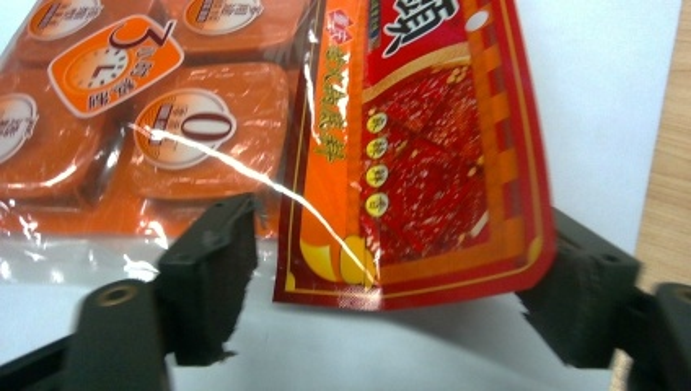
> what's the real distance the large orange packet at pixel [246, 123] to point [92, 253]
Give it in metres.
Approximately 0.082m.
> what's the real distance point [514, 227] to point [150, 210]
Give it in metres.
Approximately 0.128m.
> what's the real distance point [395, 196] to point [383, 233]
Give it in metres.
Approximately 0.014m.
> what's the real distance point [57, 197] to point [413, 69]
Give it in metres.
Approximately 0.148m.
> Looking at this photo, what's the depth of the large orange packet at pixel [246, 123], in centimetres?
Approximately 13.4cm.
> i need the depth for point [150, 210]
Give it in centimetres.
Approximately 13.7cm.
